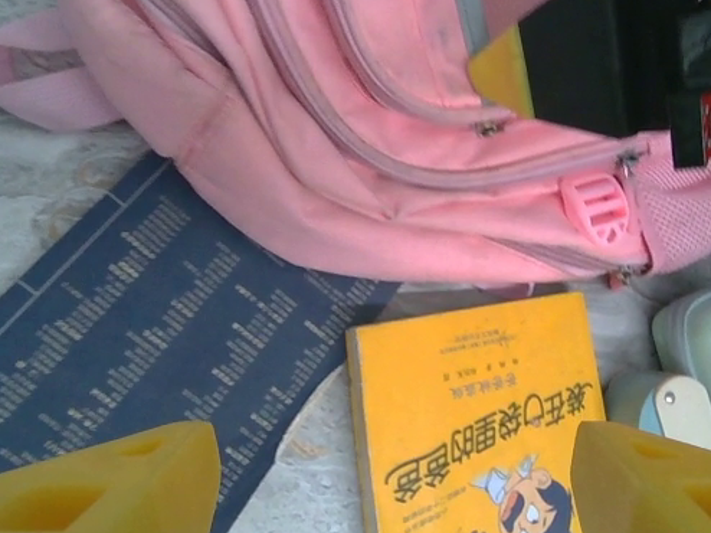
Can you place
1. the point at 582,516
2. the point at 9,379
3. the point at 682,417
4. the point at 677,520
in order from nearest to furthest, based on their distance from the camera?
the point at 677,520 → the point at 582,516 → the point at 9,379 → the point at 682,417

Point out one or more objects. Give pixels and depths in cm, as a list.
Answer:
- yellow book (481, 444): 27.7 cm
- student bag (292, 54): 20.9 cm
- dark blue printed sheet (123, 327): 24.3 cm

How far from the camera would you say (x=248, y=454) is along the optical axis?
0.25 meters

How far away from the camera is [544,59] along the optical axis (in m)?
0.19

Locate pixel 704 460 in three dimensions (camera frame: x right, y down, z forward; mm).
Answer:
(47, 26, 74)

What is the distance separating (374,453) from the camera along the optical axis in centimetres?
25.3

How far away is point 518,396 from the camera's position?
0.29m

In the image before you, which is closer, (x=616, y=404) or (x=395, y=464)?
(x=395, y=464)

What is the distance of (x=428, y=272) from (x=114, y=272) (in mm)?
137

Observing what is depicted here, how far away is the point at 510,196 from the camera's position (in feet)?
0.87

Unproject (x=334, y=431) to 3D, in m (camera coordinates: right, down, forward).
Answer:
(-0.010, 0.078, 0.272)

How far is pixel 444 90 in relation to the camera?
22.9 centimetres

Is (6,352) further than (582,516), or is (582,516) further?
(6,352)

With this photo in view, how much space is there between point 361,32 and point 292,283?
115 millimetres

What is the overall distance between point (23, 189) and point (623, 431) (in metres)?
0.25

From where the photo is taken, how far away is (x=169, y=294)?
0.819 feet

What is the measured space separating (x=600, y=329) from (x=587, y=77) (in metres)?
0.19

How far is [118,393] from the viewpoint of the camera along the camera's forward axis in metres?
0.24
